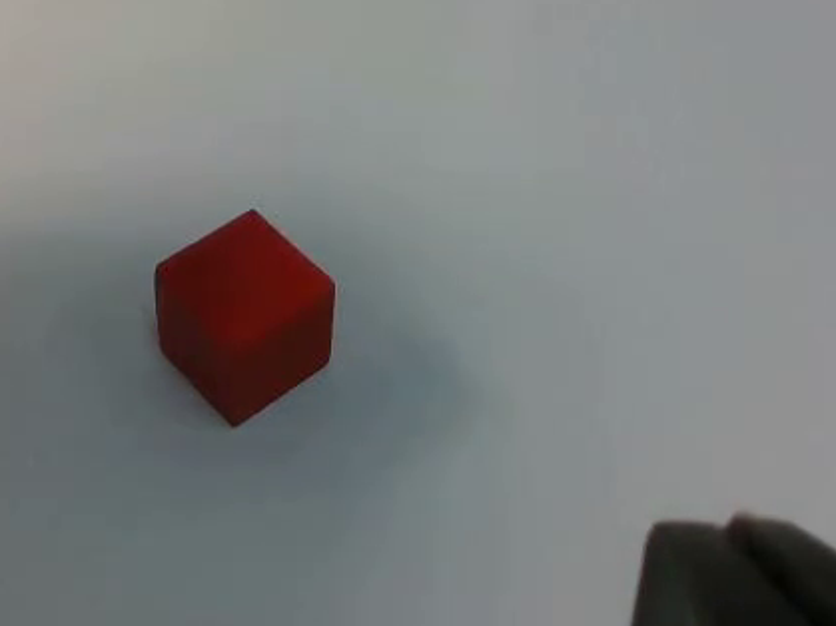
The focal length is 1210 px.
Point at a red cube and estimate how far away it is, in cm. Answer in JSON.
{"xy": [246, 308], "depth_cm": 44.3}
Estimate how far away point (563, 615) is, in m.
0.420
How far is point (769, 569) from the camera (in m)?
0.106
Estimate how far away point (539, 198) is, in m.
0.552
